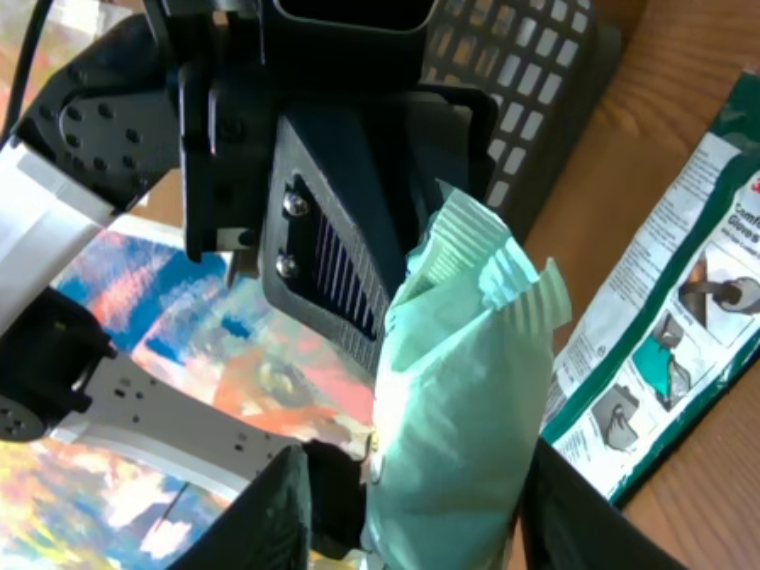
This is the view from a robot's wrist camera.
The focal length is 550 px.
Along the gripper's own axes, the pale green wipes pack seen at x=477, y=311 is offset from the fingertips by 1 centimeter to the right, 3 centimeters up and 0 centimeters forward.
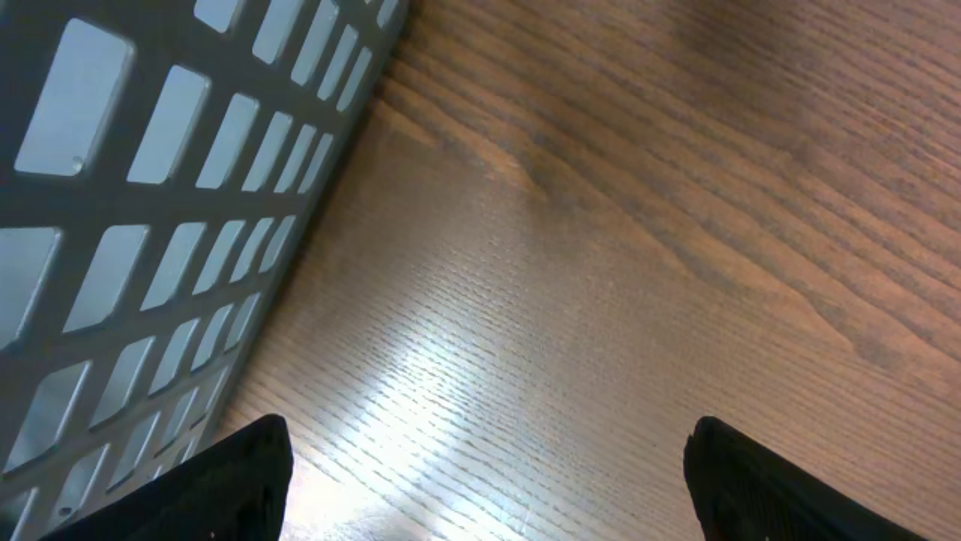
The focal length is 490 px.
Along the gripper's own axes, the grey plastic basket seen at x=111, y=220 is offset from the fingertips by 8 centimeters to the left, 4 centimeters up and 2 centimeters forward.
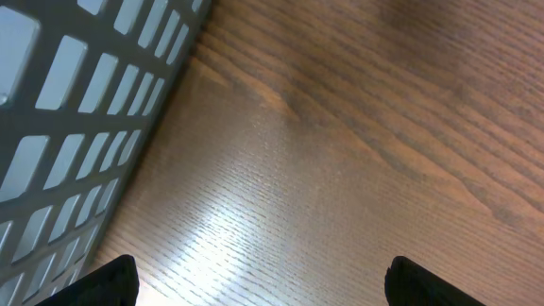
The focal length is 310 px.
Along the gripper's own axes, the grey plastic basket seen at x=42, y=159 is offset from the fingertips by 8 centimeters to the left, 2 centimeters up and 3 centimeters forward.
